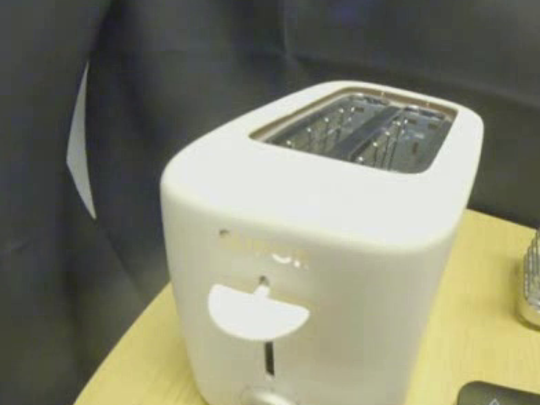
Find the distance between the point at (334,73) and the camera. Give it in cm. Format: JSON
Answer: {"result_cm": 50.0}
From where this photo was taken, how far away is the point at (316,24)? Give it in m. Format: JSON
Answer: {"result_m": 0.486}
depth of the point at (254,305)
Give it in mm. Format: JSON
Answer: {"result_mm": 189}
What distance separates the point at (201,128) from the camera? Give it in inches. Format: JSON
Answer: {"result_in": 24.3}
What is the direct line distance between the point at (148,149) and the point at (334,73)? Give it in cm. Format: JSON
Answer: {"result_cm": 32.5}
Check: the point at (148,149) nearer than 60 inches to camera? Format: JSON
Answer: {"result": true}
